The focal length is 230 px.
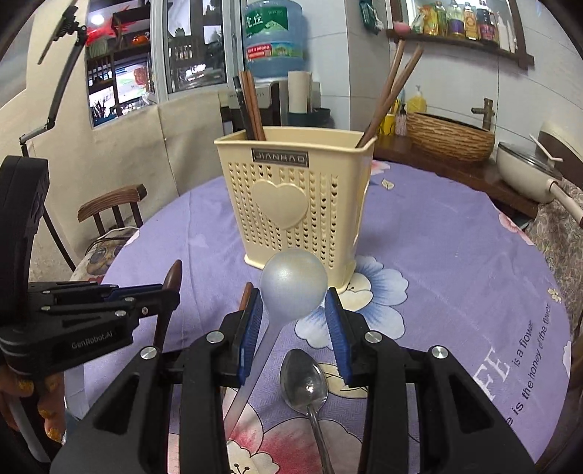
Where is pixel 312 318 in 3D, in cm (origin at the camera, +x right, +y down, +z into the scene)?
(2.1, 8.0, 21.4)

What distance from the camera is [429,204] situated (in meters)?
0.375

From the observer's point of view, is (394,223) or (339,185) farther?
(394,223)

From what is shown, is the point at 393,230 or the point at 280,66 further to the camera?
the point at 280,66

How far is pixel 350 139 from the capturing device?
19.9cm

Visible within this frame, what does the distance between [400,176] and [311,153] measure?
424 mm

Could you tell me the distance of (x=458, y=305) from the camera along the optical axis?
0.193 m

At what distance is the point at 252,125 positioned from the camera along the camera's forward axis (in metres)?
0.228

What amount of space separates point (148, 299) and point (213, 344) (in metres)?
0.091

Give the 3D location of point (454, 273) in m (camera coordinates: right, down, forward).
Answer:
(0.206, 0.047, 0.231)

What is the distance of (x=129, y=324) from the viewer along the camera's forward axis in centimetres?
9.1

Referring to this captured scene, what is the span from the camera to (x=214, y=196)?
0.446 metres

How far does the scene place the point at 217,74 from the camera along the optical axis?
34.38 inches

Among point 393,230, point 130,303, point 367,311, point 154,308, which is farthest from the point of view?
point 393,230

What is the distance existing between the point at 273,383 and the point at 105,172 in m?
0.982

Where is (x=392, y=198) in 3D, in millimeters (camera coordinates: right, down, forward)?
(192, -72, 399)

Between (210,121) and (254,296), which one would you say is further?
(210,121)

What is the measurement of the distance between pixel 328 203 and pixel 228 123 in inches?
39.92

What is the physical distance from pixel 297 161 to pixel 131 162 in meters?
0.922

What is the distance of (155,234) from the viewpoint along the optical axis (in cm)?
35.1

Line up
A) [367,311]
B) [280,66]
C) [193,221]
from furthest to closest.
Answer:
[280,66] > [193,221] > [367,311]

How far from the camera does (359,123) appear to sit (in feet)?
2.924

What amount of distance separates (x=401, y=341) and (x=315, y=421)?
0.105 meters
